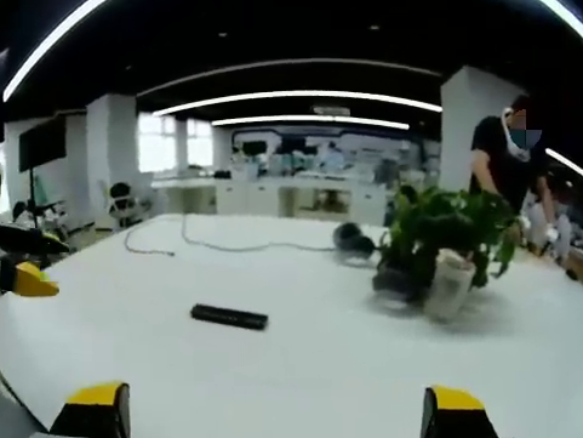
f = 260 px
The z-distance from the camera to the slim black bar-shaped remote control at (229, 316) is 42.9 centimetres.
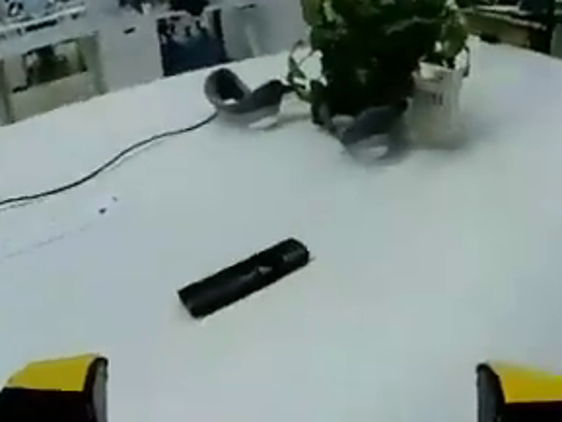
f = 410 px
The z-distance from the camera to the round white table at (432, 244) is 46.6 centimetres.
